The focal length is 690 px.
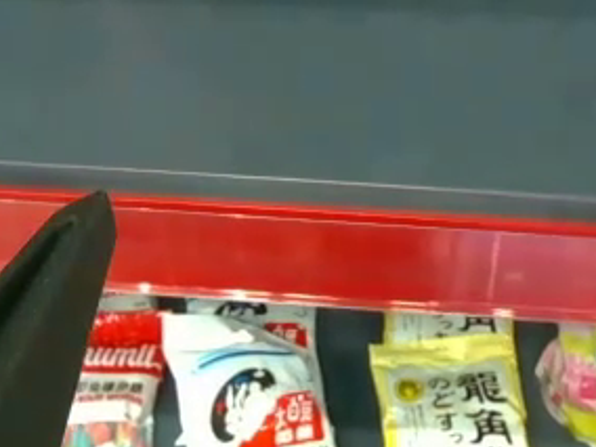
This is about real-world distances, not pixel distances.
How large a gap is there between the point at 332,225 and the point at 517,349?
1.373 feet

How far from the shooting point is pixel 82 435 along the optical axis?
529 mm

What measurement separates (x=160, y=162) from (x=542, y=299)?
5.18 inches

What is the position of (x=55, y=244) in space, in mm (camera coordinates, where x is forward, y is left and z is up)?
(112, 39, -4)

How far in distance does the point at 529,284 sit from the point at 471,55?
99 mm

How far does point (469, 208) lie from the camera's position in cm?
21.7

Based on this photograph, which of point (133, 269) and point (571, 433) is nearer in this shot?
point (133, 269)

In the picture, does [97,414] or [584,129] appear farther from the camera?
[97,414]

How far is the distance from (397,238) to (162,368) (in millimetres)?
398

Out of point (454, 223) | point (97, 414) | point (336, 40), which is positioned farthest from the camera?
point (97, 414)

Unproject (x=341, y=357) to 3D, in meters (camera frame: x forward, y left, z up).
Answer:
(0.574, -0.037, -0.114)

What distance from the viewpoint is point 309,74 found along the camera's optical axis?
260 mm

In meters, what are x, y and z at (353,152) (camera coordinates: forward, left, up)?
(0.231, -0.019, 0.024)

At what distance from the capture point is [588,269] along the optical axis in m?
0.208

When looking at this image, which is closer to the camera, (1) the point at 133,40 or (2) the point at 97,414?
(1) the point at 133,40

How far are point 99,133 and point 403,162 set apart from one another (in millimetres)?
105

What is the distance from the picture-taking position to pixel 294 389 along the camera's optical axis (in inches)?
20.01

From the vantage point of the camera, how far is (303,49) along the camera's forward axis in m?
0.272

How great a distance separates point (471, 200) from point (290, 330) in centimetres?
37.9

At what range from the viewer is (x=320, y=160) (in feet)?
0.751

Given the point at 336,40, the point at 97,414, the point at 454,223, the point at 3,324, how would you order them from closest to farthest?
the point at 3,324 → the point at 454,223 → the point at 336,40 → the point at 97,414

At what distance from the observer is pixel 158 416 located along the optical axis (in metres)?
0.549

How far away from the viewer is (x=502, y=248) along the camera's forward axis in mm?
208
